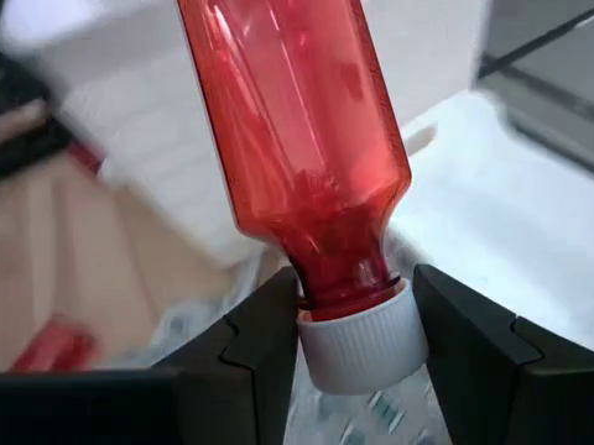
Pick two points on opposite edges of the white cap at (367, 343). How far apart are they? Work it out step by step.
True span ≈ 2.7 cm
Opposite edges: (308, 367), (421, 323)
Span in pixels = √((421 − 308)² + (367 − 323)²) = 121 px
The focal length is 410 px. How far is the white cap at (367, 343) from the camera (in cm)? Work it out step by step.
Depth = focal length × true span / span in pixels = 410 × 2.7 / 121 = 9.1 cm
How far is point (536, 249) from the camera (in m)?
0.302
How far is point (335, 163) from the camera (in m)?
0.088
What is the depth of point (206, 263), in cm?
36.3
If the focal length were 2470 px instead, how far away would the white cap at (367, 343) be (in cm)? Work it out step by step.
Depth = focal length × true span / span in pixels = 2470 × 2.7 / 121 = 55.1 cm
